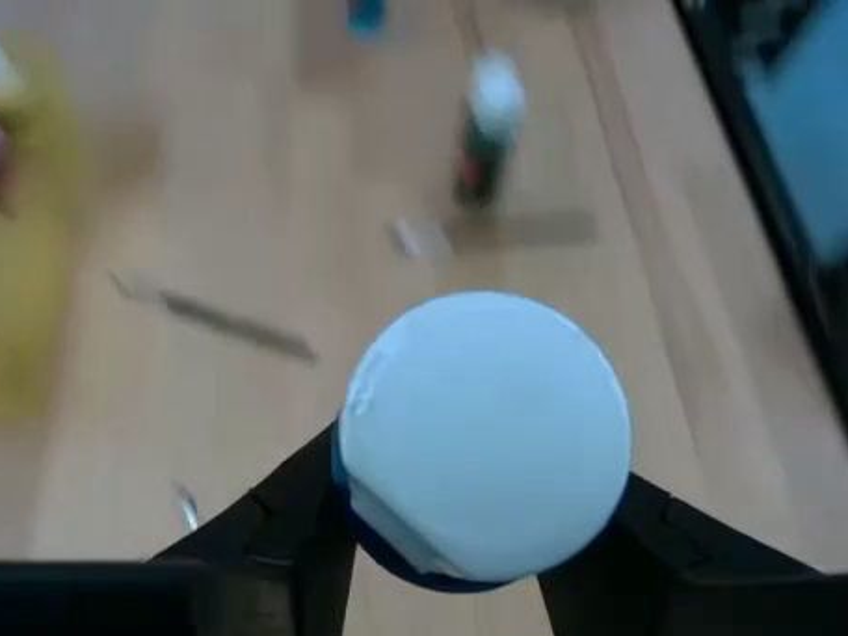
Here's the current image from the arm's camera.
From the image, the width of the white cap near column 484, row 428 is estimated at 2.6 cm.
From where the picture was taken, the white cap near column 484, row 428 is about 5.3 cm away.
